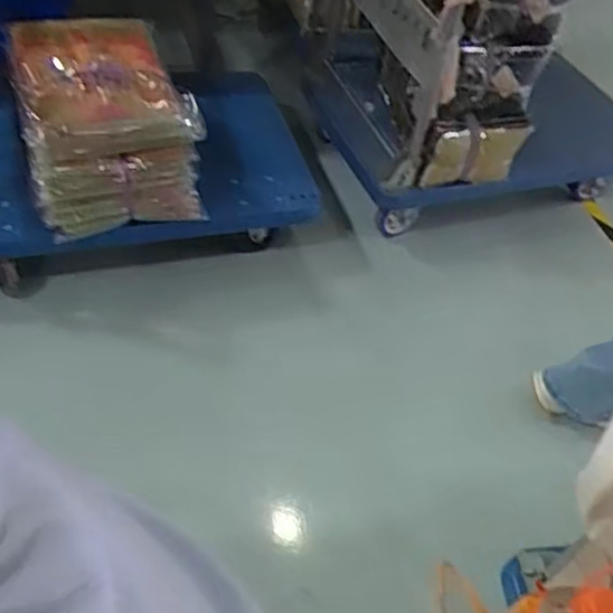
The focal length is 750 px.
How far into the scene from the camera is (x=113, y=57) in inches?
59.35

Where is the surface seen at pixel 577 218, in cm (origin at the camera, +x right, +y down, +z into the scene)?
(78.5, -25.3, 218.2)

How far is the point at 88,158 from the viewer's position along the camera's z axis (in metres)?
1.412

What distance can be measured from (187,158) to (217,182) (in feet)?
0.686

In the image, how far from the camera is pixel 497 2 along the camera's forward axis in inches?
60.72

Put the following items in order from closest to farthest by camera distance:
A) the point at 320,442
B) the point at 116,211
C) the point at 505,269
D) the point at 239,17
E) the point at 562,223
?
the point at 116,211
the point at 320,442
the point at 505,269
the point at 562,223
the point at 239,17

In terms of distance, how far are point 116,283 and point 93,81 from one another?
1.434 feet

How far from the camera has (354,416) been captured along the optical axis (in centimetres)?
168.2

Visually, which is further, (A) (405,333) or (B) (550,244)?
(B) (550,244)

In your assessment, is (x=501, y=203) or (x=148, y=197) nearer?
(x=148, y=197)

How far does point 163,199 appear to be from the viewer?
5.013 ft

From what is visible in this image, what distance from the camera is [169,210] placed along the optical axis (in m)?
1.571

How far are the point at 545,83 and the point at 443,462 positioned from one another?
0.874 meters

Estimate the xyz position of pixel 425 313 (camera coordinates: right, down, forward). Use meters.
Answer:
(0.283, 0.018, 1.784)

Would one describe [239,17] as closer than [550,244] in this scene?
No

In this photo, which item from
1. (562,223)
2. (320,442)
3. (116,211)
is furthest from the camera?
(562,223)

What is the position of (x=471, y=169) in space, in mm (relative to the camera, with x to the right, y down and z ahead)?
(392, -325, 1793)

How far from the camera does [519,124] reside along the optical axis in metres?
1.741

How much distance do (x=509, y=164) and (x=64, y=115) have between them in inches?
40.38

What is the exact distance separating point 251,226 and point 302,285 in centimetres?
20.8

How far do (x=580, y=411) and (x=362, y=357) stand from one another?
1.598ft

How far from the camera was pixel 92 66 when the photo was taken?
57.61 inches

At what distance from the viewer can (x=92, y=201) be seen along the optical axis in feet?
4.828
